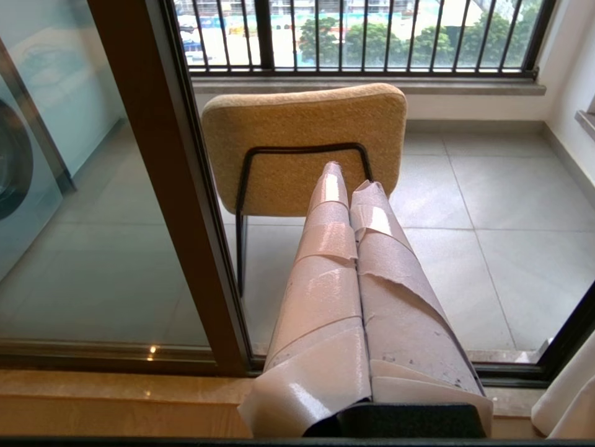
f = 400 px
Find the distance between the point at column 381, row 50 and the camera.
238.4 centimeters
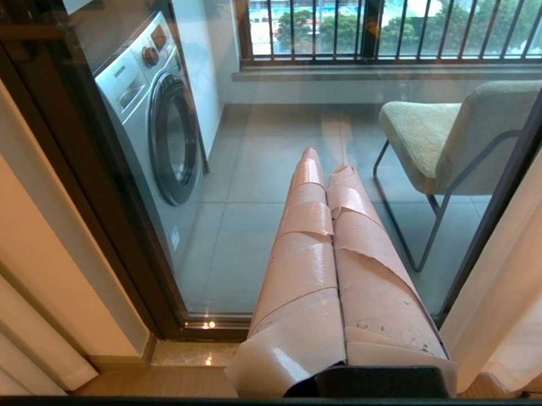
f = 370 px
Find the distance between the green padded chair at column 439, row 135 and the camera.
74.7 centimeters
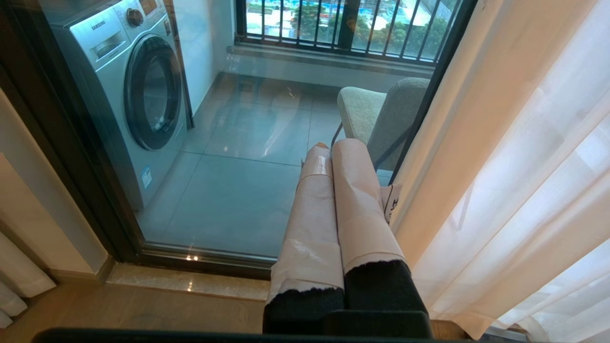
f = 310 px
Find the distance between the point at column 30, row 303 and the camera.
116.5 centimeters
